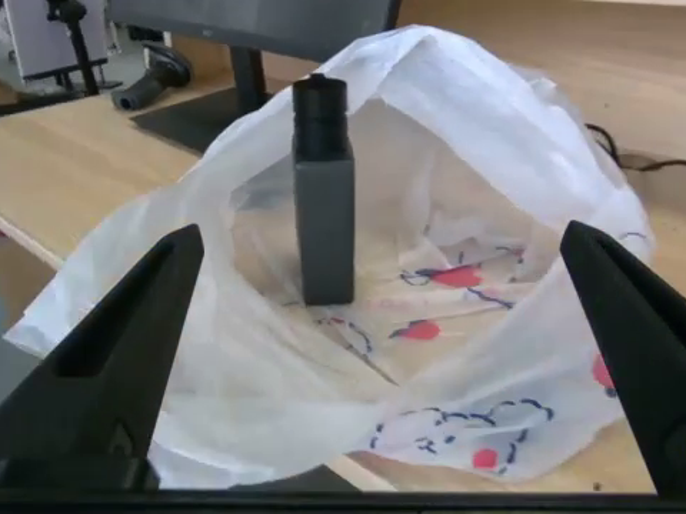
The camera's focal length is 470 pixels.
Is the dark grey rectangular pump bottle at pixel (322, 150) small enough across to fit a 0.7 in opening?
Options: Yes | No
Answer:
No
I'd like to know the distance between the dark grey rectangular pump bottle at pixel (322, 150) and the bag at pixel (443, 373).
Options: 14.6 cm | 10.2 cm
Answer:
14.6 cm
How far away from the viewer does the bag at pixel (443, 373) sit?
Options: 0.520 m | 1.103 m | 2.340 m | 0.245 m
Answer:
0.245 m
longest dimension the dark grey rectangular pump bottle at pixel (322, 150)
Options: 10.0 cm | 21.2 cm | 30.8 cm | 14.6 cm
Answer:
14.6 cm
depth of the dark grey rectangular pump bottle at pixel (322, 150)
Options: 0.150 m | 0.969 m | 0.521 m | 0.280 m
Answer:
0.280 m
